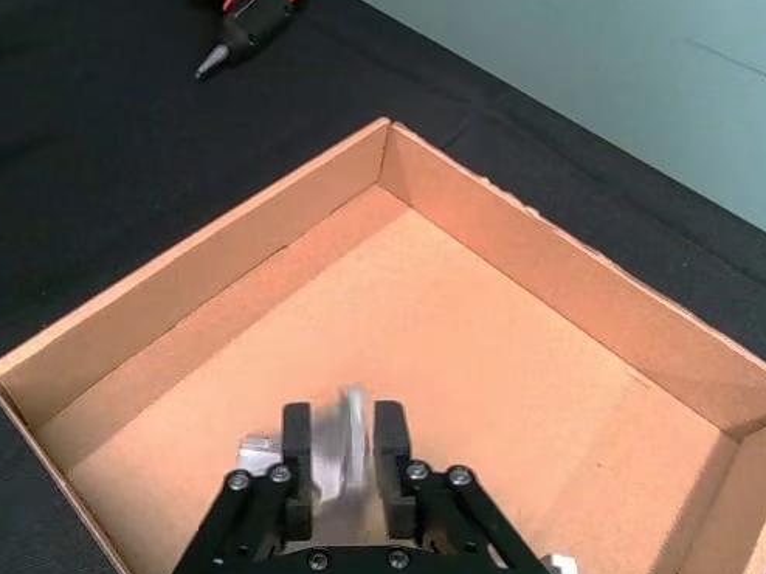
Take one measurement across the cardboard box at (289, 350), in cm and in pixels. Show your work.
Physical span ≈ 25.8 cm
Opposite edges: (14, 350), (745, 350)
Span in the image = 745 − 14 = 731 px
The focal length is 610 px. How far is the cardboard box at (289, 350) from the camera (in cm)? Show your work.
Distance from the camera = focal length × physical span ÷ span in the image = 610 × 25.8 ÷ 731 = 21.5 cm
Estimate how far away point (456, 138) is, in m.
0.350
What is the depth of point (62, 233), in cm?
28.2
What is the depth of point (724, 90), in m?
0.547
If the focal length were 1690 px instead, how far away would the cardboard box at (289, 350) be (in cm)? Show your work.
Distance from the camera = focal length × physical span ÷ span in the image = 1690 × 25.8 ÷ 731 = 59.6 cm
